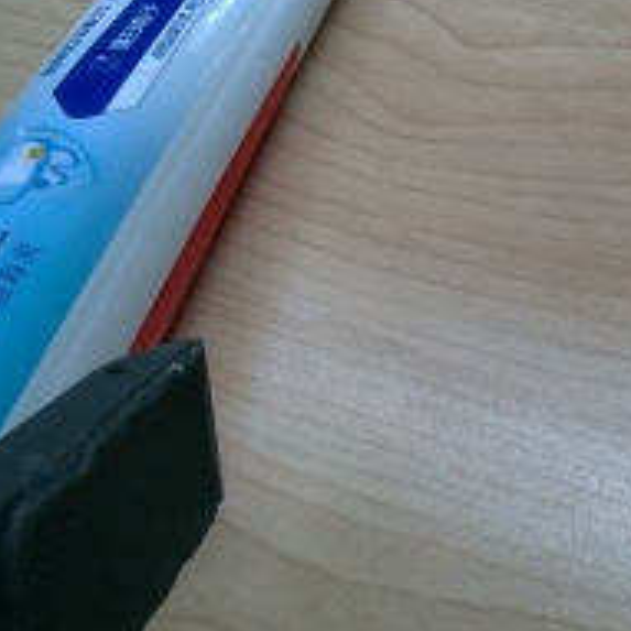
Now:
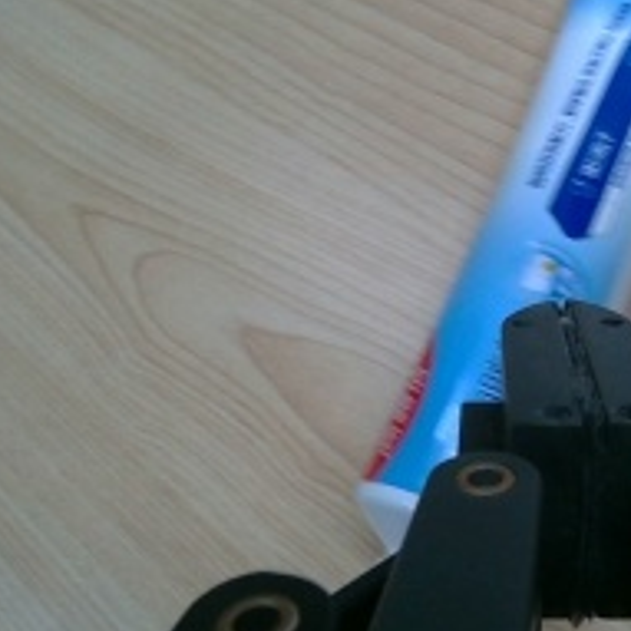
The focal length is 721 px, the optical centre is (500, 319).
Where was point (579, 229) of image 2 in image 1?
[93, 108]
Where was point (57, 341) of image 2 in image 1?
out of view
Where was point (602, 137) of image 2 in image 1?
[148, 9]
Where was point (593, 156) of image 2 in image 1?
[128, 29]
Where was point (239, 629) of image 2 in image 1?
on the gripper
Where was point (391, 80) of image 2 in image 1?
out of view
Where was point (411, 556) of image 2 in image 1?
on the gripper
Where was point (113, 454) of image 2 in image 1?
out of view
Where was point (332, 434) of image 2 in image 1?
out of view
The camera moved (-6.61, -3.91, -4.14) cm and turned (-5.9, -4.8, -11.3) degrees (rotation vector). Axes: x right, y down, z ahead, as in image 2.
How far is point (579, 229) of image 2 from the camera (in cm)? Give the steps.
Match in image 1: (93, 108)
Lens distortion: small
Corrected for the turn = (93, 108) rotated by (5.9, 4.8, 11.3) degrees = (210, -36)
Parallax in x = 210 - 579 = -369 px
Pixels from centre = 210 - 500 = -290 px
Depth = (focal length * move right - pixels from centre * move ahead) / parallax = (721 * (-6.61) - (-290) * (-4.14)) / (-369) = (-4765.81 - 1200.6) / (-369) = -5966.41 / (-369) = 16.2 cm
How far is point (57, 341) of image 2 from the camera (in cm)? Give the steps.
Match in image 1: out of view, so can't triangulate
Depth by eye: about 19.7 cm
